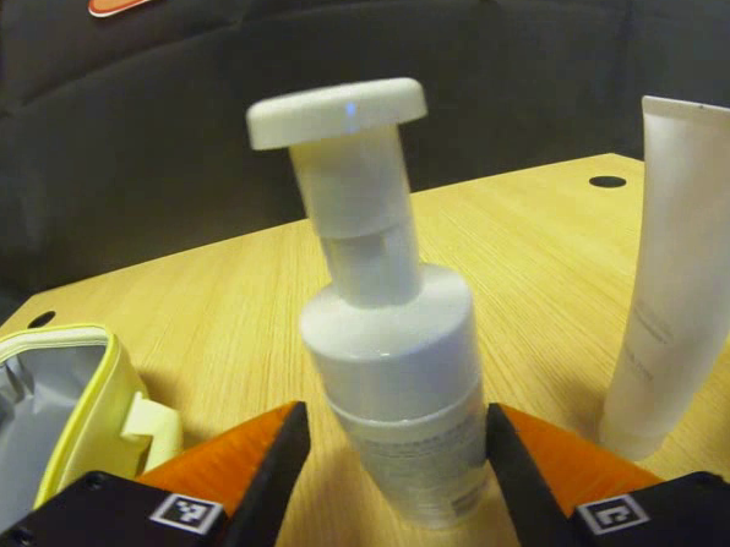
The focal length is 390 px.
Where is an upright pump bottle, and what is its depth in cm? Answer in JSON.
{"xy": [396, 343], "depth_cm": 8.9}
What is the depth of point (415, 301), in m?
0.097
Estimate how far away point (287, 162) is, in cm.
49.6
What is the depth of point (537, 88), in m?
0.521
